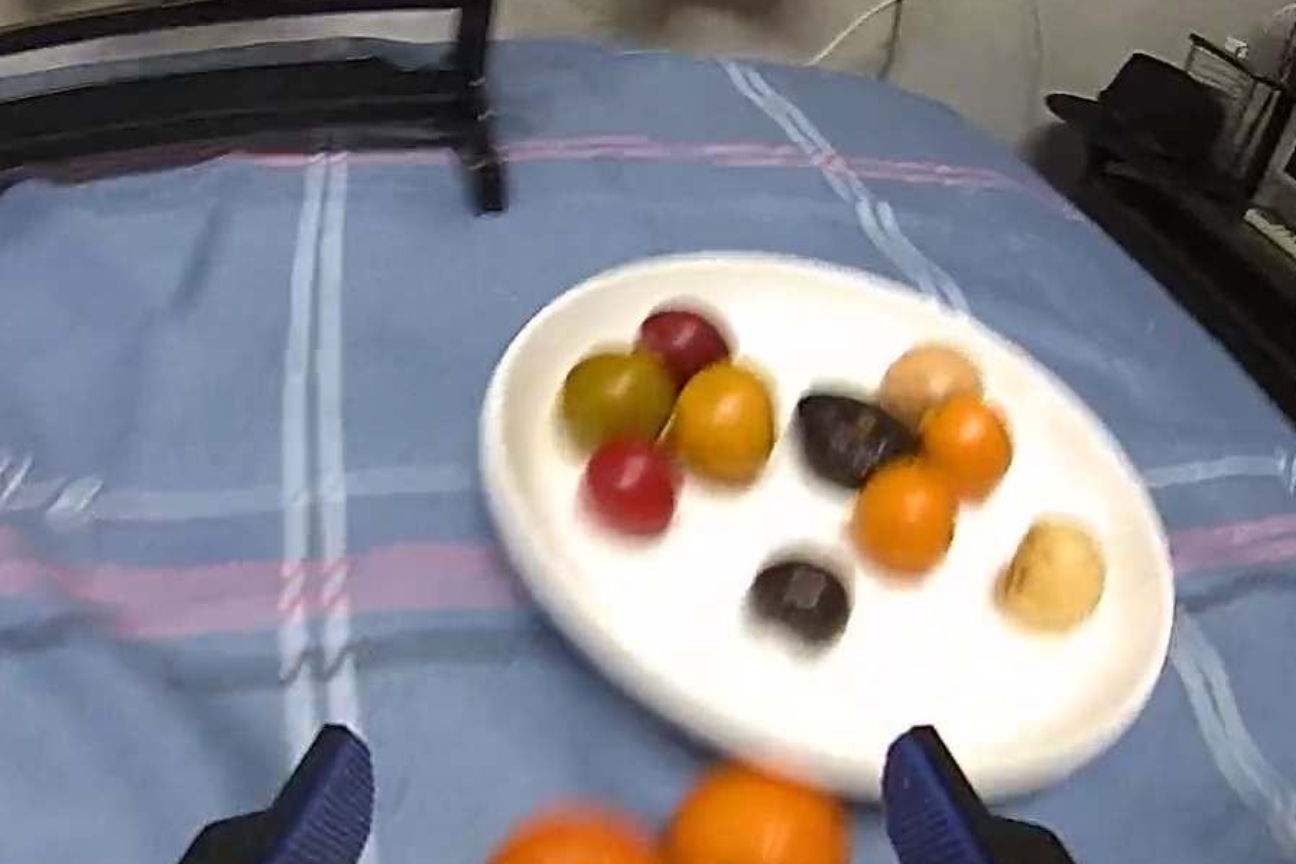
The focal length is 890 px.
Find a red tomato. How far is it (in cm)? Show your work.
Location: (627, 477)
Edge pixels: (584, 474), (676, 497)
Apparent span = √((676 − 584)² + (497 − 474)²) = 95 px
Real span ≈ 3.0 cm
Distance from the camera = focal length × real span / apparent span = 890 × 3.0 / 95 = 28.1 cm
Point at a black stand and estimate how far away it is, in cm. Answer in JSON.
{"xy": [372, 98], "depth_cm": 45.8}
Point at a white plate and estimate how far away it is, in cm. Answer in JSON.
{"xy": [1022, 705], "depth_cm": 26.7}
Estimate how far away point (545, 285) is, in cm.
40.8
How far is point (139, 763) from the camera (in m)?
0.207
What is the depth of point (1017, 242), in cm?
50.0
